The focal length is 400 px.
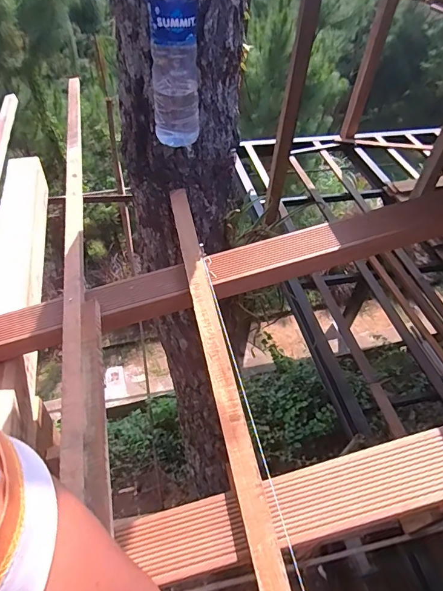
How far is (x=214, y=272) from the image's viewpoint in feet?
2.306

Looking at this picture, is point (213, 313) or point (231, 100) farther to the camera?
point (231, 100)

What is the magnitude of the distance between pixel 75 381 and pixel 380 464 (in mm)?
421

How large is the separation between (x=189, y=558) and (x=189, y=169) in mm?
696

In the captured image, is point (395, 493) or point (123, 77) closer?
point (395, 493)

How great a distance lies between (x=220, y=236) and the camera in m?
1.084

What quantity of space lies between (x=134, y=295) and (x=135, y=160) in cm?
34.8

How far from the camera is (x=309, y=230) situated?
728 mm

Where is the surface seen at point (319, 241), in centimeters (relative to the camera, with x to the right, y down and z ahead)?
(17.2, -9.9, 70.9)

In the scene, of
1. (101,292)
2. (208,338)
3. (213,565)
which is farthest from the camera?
(101,292)

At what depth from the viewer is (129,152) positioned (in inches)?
34.16

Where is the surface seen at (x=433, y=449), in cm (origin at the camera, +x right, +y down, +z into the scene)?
(24.9, 17.9, 49.4)

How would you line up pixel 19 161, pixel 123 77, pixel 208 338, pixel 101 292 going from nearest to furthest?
pixel 208 338
pixel 101 292
pixel 123 77
pixel 19 161

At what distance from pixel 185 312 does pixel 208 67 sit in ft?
2.408

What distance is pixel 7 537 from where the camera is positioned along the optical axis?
17.4 cm

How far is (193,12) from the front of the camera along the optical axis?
602 millimetres

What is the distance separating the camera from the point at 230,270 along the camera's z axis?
2.302 feet

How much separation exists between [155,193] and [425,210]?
1.873 ft

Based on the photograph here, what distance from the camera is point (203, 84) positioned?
29.69 inches

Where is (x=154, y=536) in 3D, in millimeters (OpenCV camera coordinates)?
(-78, 273, 483)

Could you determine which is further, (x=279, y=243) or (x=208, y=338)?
(x=279, y=243)

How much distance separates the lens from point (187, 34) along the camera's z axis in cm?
61.4

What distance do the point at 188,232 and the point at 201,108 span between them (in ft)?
0.884
